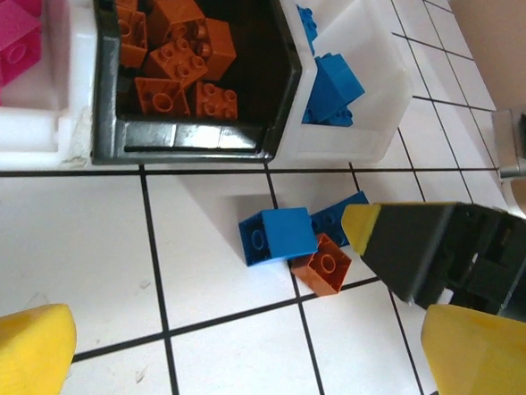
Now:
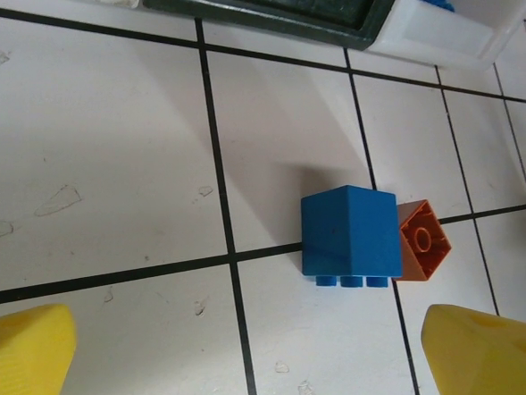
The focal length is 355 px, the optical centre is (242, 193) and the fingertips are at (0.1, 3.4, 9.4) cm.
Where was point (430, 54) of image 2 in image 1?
[329, 157]
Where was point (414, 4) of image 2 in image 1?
[301, 129]
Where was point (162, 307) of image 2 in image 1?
[109, 379]
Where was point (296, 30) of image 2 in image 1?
[210, 160]
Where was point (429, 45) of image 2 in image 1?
[325, 152]
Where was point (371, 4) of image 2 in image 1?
[264, 136]
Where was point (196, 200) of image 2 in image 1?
[137, 293]
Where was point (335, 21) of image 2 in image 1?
[239, 150]
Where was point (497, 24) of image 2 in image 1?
[381, 129]
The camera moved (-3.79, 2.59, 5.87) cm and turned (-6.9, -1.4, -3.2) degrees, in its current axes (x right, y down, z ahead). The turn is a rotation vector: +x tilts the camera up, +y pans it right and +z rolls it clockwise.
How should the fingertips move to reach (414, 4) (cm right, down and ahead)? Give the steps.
Same point in image 1: (301, 129)
Lens distortion: small
Corrected for the turn = (301, 129) rotated by (6.9, 1.4, 3.2) degrees = (317, 87)
Shift in x = 317 - 414 = -97 px
Pixels from centre = 317 - 242 = 75 px
Depth = (focal length × move right - pixels from centre × move ahead) / shift = (355 × (-3.79) - 75 × 5.87) / (-97) = (-1345.45 - 440.25) / (-97) = -1785.7 / (-97) = 18.4 cm
Right of the camera ≈ 9.1 cm
Down from the camera ≈ -9.9 cm
From the fingertips = (right, down, depth) - fingertips = (9.1, -9.9, 18.4) - (0.1, 3.4, 9.4) = (9.0, -13.3, 9.0) cm
Would the fingertips close on that exact spot? no
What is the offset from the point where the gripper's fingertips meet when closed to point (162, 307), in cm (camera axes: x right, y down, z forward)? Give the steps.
Same point in image 1: (109, 379)
Lens distortion: small
Corrected for the turn = (109, 379) rotated by (6.9, 1.4, 3.2) degrees = (117, 319)
Shift in x = 117 - 162 = -45 px
Pixels from centre = 117 - 242 = -125 px
Depth = (focal length × move right - pixels from centre × move ahead) / shift = (355 × (-3.79) - (-125) × 5.87) / (-45) = (-1345.45 - (-733.75)) / (-45) = -611.7 / (-45) = 13.6 cm
Right of the camera = (x - centre x) × depth / focal length = (162 - 242) × 13.6 / 355 = -3.1 cm
Down from the camera = (y - centre y) × depth / focal length = (307 - 193) × 13.6 / 355 = 4.4 cm
From the fingertips = (right, down, depth) - fingertips = (-3.1, 4.4, 13.6) - (0.1, 3.4, 9.4) = (-3.2, 1.0, 4.2) cm
Would the fingertips close on that exact spot? no
